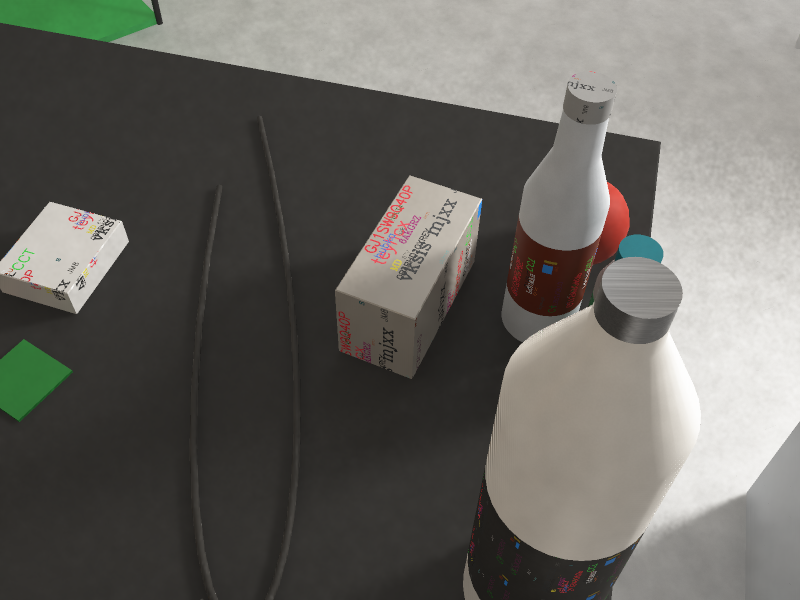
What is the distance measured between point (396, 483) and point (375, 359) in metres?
0.102

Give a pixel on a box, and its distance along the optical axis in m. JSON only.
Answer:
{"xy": [407, 276], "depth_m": 0.629}

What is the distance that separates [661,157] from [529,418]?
5.001 ft

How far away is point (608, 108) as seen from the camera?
0.523m

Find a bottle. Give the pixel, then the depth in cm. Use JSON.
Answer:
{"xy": [584, 444], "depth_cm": 35.2}

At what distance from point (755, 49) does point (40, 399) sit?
6.125 feet

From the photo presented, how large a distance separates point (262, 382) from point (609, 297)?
1.290 feet

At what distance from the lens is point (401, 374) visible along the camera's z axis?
0.666 metres

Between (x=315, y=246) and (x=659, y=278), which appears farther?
(x=315, y=246)

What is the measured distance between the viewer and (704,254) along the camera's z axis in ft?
5.272

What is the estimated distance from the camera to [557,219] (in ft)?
1.895

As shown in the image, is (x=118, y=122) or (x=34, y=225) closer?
(x=34, y=225)

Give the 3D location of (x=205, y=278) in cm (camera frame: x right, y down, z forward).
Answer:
(-16.2, -1.8, 71.8)

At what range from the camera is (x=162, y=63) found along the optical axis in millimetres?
905

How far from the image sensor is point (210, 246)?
2.430 ft

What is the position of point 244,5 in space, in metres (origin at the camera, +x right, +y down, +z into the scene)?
(-0.375, -0.711, 2.082)

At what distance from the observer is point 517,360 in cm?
38.6

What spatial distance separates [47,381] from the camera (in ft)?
2.152
